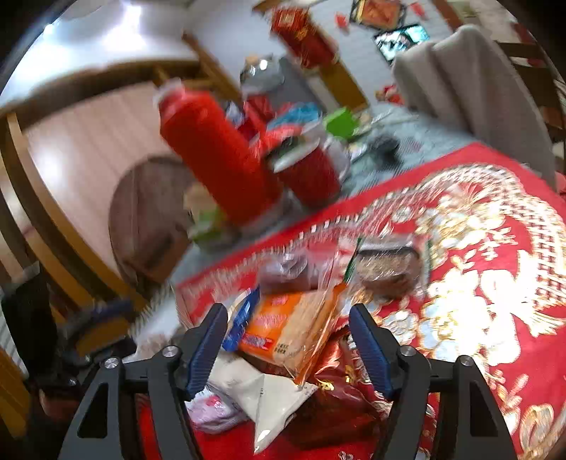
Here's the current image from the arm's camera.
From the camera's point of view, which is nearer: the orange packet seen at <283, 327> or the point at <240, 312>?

the orange packet seen at <283, 327>

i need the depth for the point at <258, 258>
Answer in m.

0.342m

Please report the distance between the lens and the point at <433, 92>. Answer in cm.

28.5cm

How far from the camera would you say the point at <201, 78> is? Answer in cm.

194.2cm

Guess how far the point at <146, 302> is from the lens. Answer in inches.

35.2in

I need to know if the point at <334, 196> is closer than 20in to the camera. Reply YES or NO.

YES

